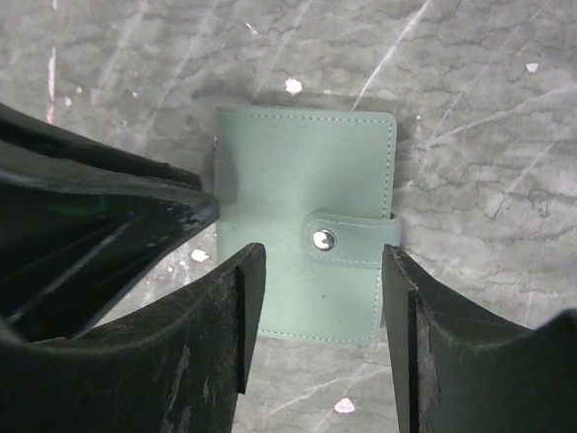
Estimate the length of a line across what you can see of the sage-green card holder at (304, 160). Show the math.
True span ~ 10.7 cm
Edges: (303, 339), (310, 110)
Apparent span = sqrt((310 - 303)**2 + (339 - 110)**2) = 229 px
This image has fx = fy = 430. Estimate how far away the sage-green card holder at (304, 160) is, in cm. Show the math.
Depth = focal length * true span / apparent span = 430 * 10.7 / 229 = 20.1 cm
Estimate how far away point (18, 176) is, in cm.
10.5
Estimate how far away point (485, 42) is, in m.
0.170
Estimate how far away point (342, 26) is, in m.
0.178
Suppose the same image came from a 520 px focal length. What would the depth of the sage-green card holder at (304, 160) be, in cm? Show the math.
Depth = focal length * true span / apparent span = 520 * 10.7 / 229 = 24.3 cm
